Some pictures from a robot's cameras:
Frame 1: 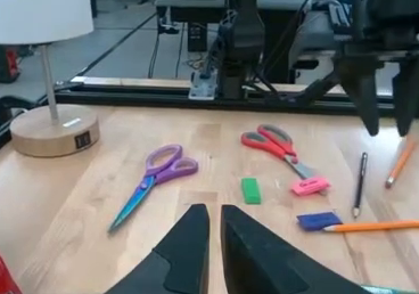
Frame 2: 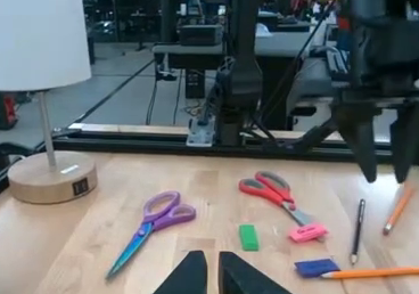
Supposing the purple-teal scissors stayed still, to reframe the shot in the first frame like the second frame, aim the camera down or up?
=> up
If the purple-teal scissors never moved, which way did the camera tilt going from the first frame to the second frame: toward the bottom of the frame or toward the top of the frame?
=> toward the top of the frame
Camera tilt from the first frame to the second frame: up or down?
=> up
